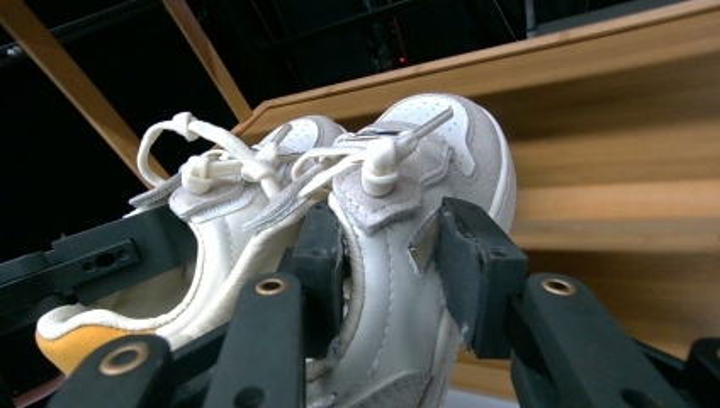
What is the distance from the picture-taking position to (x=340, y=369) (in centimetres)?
8.3

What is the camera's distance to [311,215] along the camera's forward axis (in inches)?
3.73

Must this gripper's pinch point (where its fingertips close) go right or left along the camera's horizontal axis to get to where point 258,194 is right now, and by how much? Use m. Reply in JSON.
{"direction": "left", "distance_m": 0.047}

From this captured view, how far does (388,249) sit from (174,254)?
0.275ft

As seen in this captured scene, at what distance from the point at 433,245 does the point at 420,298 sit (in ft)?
0.048

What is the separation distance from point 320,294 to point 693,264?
36.6 cm

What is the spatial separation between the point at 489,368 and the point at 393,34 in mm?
1958

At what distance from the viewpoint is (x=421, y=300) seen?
91 millimetres

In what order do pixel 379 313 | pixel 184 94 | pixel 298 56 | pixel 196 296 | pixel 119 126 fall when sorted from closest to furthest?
pixel 379 313, pixel 196 296, pixel 119 126, pixel 184 94, pixel 298 56

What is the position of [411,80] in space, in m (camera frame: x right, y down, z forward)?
(0.050, -0.116, 0.350)

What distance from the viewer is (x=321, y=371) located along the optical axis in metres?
0.082

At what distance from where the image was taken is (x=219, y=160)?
0.144 metres

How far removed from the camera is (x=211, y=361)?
0.067 meters

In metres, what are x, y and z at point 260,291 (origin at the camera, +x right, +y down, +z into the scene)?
(-0.018, 0.016, 0.068)

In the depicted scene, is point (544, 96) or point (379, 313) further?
point (544, 96)

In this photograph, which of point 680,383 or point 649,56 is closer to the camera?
point 680,383

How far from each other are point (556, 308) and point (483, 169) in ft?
0.265

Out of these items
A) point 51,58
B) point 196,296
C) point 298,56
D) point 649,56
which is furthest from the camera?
point 298,56

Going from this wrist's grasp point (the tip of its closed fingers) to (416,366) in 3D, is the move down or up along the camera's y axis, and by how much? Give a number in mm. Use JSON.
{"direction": "down", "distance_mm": 32}

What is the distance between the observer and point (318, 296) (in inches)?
3.00

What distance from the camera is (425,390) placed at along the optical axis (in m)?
0.090

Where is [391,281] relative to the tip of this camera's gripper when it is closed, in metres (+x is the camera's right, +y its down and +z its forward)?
(-0.001, 0.012, -0.025)

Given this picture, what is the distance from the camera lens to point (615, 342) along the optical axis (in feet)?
0.179

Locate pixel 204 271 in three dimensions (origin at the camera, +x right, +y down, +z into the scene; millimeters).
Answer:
(-49, 21, 116)

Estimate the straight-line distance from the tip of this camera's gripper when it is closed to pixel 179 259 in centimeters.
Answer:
8.0

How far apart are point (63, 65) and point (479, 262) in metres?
0.343
